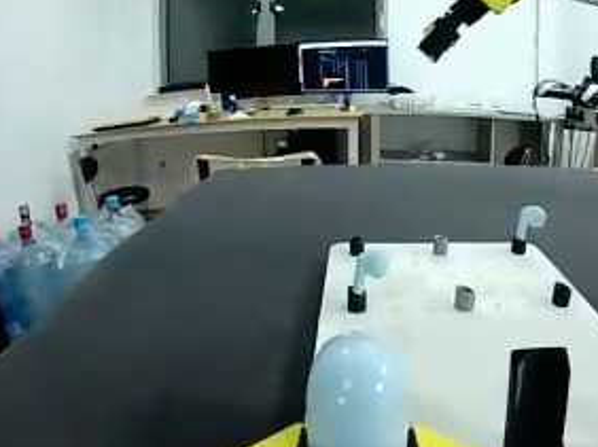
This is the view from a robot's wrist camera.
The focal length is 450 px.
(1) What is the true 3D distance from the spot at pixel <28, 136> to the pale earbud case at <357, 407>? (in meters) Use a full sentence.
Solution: The estimated distance from the pale earbud case at <357, 407> to the spot at pixel <28, 136> is 2.45 meters.
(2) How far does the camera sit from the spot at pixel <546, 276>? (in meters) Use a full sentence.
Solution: In camera coordinates, the spot at pixel <546, 276> has a depth of 0.26 meters.
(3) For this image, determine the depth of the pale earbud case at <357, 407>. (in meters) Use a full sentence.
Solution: The pale earbud case at <357, 407> lies at roughly 0.08 meters from the camera.
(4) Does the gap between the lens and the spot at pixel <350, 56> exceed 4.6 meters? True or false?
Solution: False.
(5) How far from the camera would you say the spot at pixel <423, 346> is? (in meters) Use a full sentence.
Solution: Relative to the camera, the spot at pixel <423, 346> sits at a depth of 0.20 meters.
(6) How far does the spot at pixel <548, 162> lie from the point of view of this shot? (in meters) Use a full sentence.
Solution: The spot at pixel <548, 162> sits 2.39 meters from the camera.
